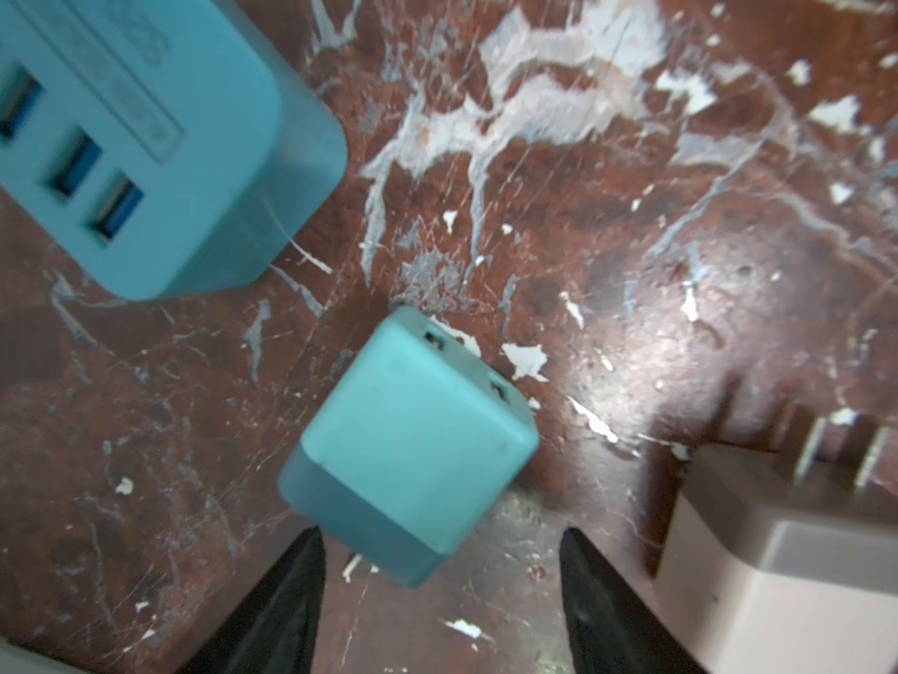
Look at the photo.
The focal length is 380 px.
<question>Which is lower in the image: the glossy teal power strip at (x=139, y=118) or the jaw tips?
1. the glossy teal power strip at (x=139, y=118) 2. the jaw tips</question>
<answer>2</answer>
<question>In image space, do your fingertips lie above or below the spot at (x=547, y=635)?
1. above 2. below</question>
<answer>1</answer>
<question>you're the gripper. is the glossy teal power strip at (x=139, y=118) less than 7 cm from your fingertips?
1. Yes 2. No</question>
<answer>2</answer>
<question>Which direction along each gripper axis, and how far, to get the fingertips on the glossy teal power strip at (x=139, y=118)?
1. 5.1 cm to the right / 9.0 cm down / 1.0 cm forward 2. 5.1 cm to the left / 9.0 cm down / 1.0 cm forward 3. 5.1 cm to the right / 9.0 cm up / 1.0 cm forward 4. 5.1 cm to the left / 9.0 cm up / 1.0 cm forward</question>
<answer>4</answer>
